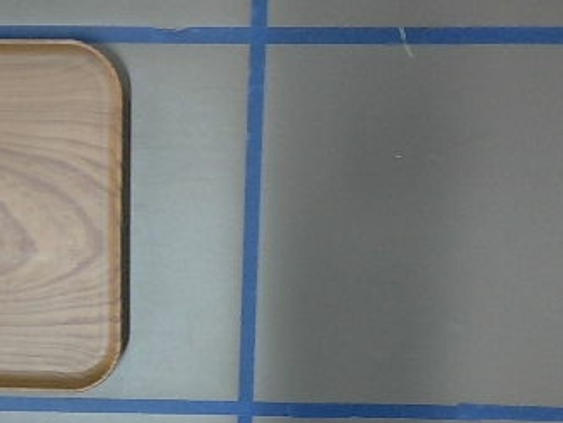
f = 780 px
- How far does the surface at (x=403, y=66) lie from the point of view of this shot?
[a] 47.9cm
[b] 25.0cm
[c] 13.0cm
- a
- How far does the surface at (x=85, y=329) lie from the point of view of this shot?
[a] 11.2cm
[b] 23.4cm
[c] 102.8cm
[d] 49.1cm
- d
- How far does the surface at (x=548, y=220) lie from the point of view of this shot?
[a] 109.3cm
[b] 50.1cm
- b
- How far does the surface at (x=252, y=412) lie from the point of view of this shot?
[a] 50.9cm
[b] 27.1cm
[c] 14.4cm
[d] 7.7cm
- a
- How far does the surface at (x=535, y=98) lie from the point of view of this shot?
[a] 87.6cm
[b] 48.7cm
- b
